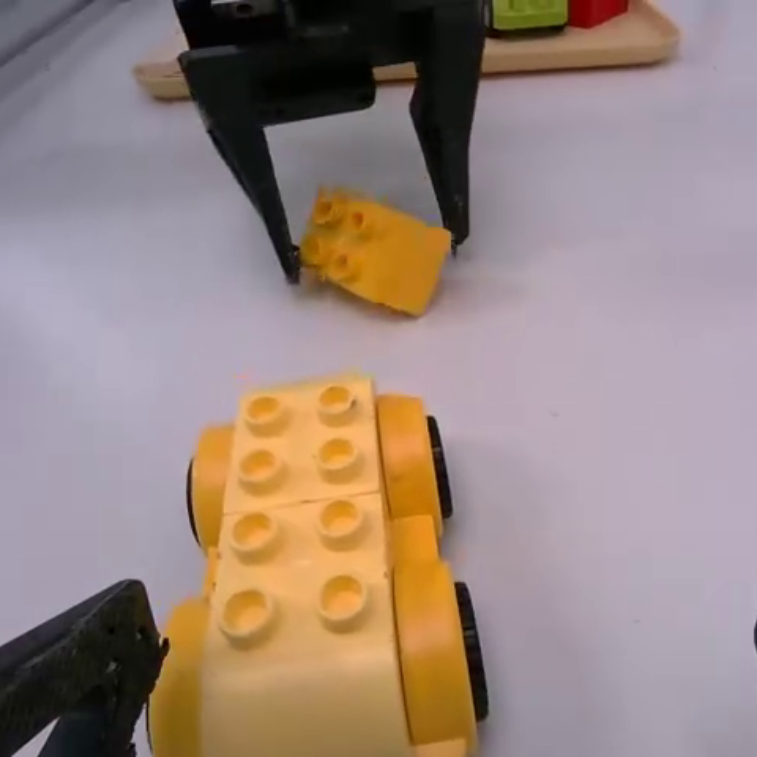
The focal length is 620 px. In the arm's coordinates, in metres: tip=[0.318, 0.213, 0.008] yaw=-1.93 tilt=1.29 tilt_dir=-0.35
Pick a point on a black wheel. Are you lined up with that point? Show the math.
Black wheel: pixel (470, 631)
Where the gripper would land if lowered vertically: (461, 662)
Error right in the picture ≈ 0.001 m
Error up in the picture ≈ 0.008 m
Picture right, in the arm's axes = (cos(yaw), sin(yaw)) = (cos(-1.93), sin(-1.93)) = (-0.352, -0.936)
Picture up, in the arm's axes = (-sin(yaw), cos(yaw)) = (0.936, -0.352)
Move = error right × picture right + error up × picture up = 0.001 × (-0.352, -0.936) + 0.008 × (0.936, -0.352) = (0.007, -0.004) m
Target = tip + move = (0.318, 0.213) + (0.007, -0.004) = (0.325, 0.209) m
Distance to move = √(0.007² + (-0.004)²) = 0.008 m
Lined up (within 0.02 m)? 0.008 < 0.02, so yes
